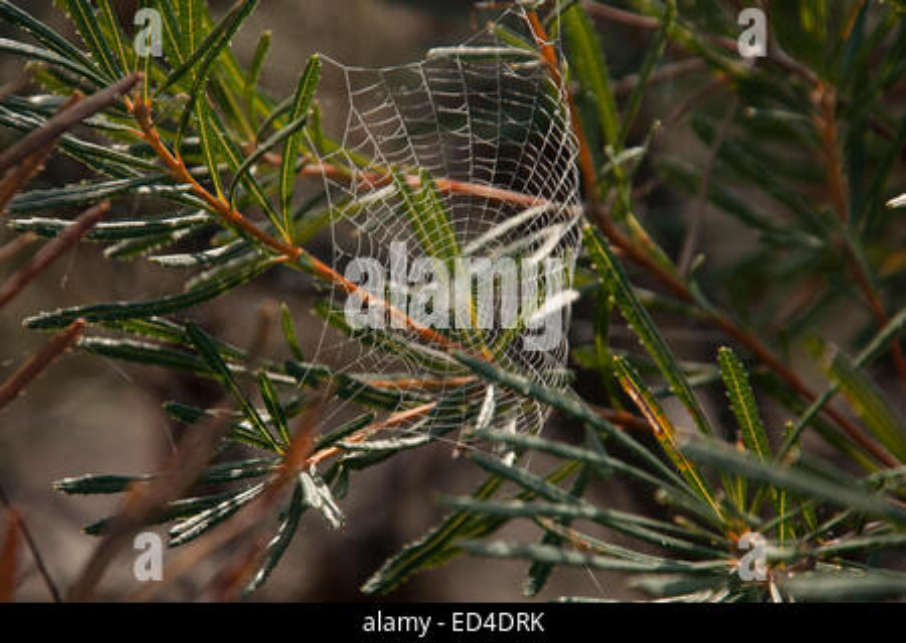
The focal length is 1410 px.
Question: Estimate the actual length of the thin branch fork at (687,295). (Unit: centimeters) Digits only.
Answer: 16.8

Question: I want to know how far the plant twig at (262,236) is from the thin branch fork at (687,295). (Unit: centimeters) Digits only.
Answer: 13.9

